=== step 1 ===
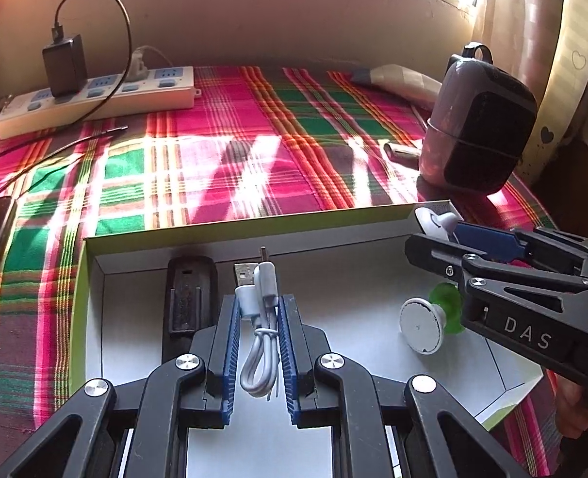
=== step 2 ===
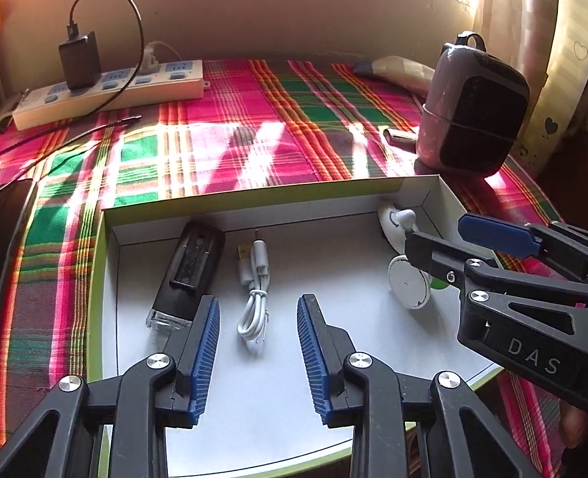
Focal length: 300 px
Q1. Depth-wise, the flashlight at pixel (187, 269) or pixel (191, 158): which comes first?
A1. flashlight at pixel (187, 269)

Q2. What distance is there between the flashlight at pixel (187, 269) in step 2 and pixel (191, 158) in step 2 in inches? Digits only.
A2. 4.8

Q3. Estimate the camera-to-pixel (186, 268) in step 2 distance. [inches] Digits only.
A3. 5.7

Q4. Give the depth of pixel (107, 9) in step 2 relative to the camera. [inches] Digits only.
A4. 11.2

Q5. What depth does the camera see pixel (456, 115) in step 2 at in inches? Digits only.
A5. 8.7

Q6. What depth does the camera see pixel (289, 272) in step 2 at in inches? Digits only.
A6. 7.1

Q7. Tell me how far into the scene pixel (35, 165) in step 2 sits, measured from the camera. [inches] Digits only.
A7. 7.2

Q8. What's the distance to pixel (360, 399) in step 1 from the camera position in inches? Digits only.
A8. 2.6

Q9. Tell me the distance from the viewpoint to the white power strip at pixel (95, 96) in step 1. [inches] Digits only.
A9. 9.3

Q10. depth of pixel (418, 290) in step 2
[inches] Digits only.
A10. 6.4

